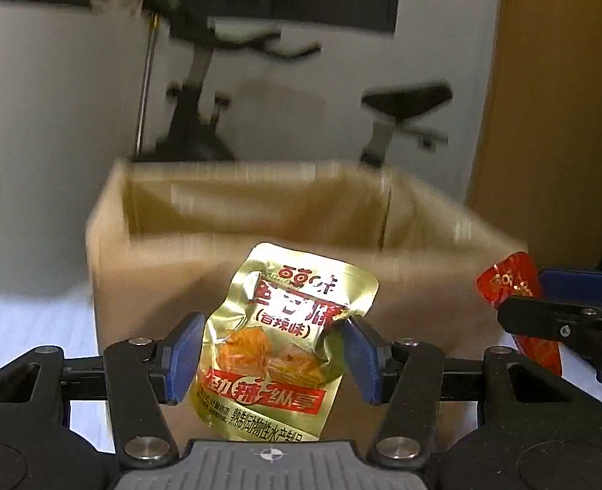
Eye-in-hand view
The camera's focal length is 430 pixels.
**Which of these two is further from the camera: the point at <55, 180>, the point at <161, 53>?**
The point at <161, 53>

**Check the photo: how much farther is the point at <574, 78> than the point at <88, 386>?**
Approximately 53.3 centimeters

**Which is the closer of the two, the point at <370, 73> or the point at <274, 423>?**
The point at <274, 423>

